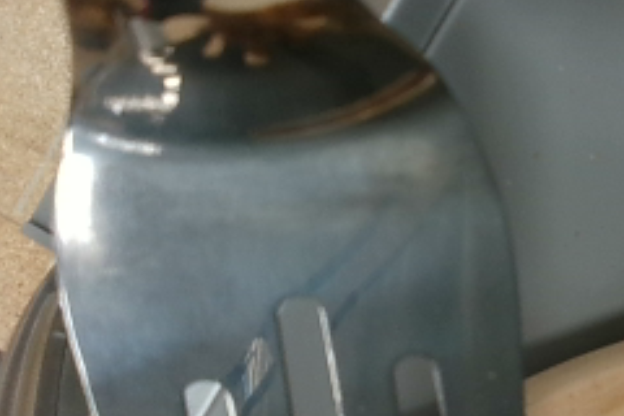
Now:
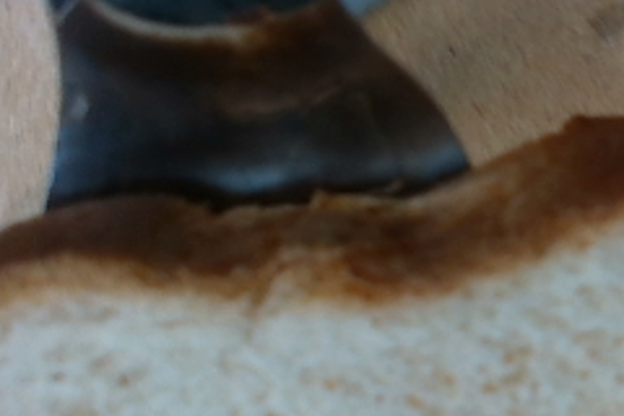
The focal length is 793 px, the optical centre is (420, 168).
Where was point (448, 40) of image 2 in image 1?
out of view
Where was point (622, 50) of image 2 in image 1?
out of view
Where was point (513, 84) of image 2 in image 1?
out of view
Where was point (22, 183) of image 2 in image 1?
out of view
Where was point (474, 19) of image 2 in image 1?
out of view
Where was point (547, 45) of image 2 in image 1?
out of view
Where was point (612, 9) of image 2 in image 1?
out of view
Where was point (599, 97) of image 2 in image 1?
out of view
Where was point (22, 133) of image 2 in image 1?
out of view
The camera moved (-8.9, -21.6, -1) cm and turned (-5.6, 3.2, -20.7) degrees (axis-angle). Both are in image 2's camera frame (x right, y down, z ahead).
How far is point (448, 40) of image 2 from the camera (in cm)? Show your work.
Same point in image 1: out of view, so can't triangulate
Depth ≈ 30.8 cm
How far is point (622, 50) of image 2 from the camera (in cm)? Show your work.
Same point in image 1: out of view, so can't triangulate
Depth ≈ 31.8 cm
